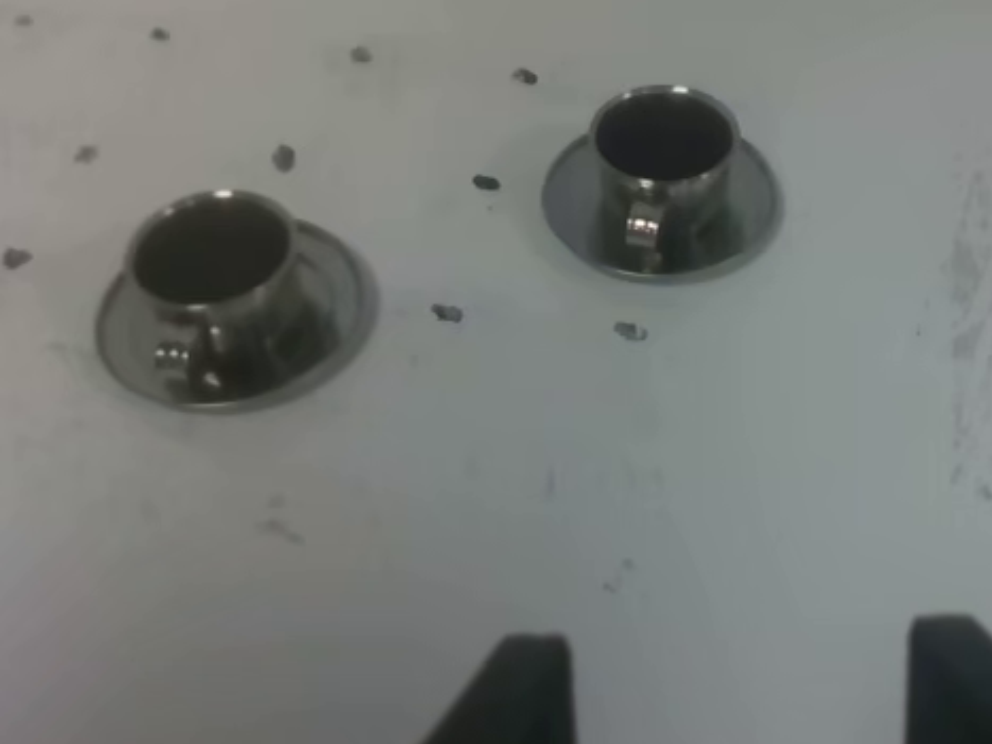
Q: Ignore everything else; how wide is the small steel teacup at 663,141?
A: 5.8 centimetres.
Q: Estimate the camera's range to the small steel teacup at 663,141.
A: 49.9 centimetres.
